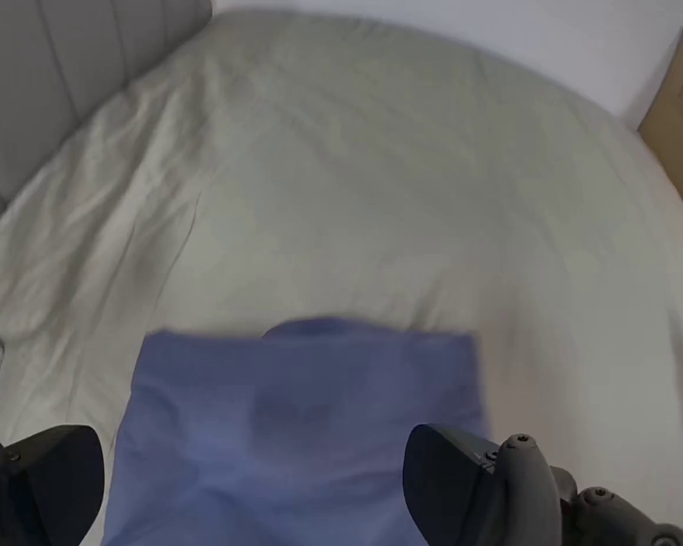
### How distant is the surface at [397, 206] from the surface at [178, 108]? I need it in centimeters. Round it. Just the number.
31

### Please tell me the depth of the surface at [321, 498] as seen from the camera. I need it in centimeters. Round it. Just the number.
18

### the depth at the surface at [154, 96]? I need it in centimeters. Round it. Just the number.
38

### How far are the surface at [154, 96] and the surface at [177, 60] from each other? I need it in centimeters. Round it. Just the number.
15

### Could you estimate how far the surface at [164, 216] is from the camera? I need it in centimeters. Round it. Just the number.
27

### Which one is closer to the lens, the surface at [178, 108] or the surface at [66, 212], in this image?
surface at [66, 212]

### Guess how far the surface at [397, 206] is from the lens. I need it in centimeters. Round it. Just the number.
33

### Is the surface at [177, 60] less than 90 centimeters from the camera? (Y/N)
Y

